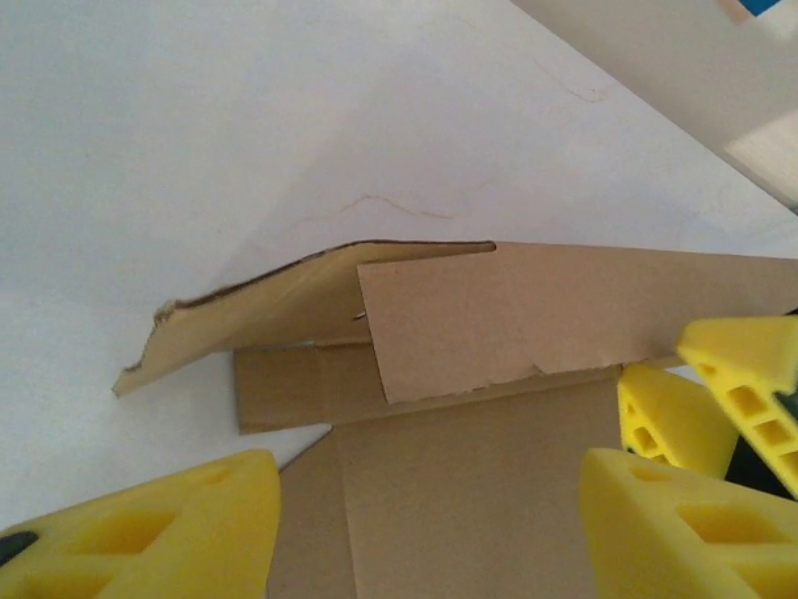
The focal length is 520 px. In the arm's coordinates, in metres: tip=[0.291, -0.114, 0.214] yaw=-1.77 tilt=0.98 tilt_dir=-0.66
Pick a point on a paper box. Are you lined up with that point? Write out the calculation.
Paper box: pixel (460, 365)
Spot straight below the gripper: (200, 488)
Offset right in the image ≈ 0.038 m
Offset up in the image ≈ 0.033 m
Image right, in the arm's axes = (cos(yaw), sin(yaw)) = (cos(-1.77), sin(-1.77)) = (-0.198, -0.980)
Image up, in the arm's axes = (-sin(yaw), cos(yaw)) = (0.980, -0.198)
Move = offset right · image right + offset up · image up = 0.038 · (-0.198, -0.980) + 0.033 · (0.980, -0.198) = (0.025, -0.044) m
Goal = tip + move = (0.291, -0.114) + (0.025, -0.044) = (0.316, -0.158) m
Distance to move = √(0.025² + (-0.044)²) = 0.051 m
Lined up (within 0.02 m)? 0.051 ≥ 0.02, so no
